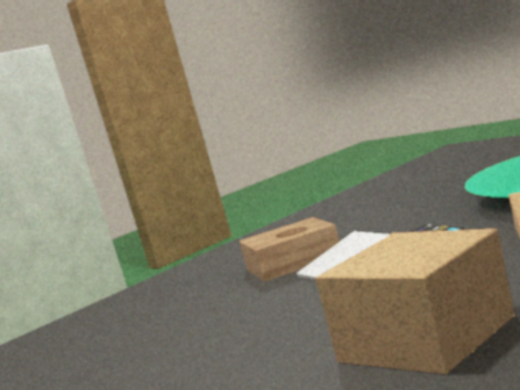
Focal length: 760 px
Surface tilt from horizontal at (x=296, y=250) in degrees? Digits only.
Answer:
90
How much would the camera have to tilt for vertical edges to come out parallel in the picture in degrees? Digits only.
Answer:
8
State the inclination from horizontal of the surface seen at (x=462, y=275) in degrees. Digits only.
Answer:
90
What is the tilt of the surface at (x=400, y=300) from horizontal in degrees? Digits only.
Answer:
90
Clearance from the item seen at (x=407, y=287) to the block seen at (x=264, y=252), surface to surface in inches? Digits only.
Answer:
7.9
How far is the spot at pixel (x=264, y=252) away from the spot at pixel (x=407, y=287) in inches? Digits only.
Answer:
11.8
